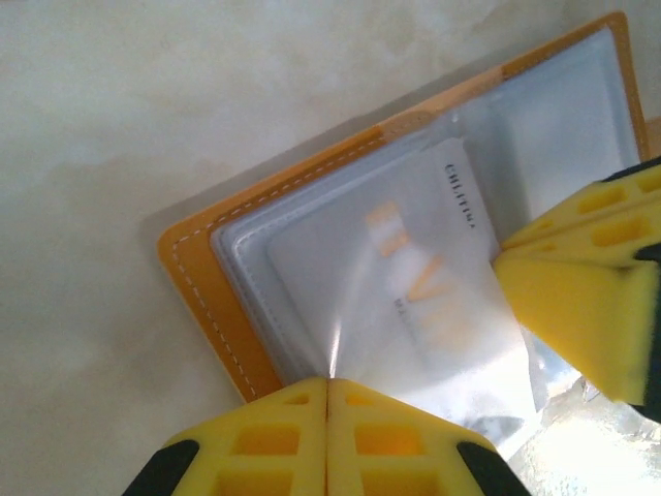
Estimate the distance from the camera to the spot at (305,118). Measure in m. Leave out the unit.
0.095

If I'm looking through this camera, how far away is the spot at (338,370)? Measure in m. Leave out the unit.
0.093

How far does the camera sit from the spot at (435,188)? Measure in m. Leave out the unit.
0.098

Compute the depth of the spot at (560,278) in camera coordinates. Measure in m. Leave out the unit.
0.087

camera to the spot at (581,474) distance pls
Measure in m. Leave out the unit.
0.162

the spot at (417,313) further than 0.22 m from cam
No

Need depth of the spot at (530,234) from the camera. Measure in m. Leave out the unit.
0.104

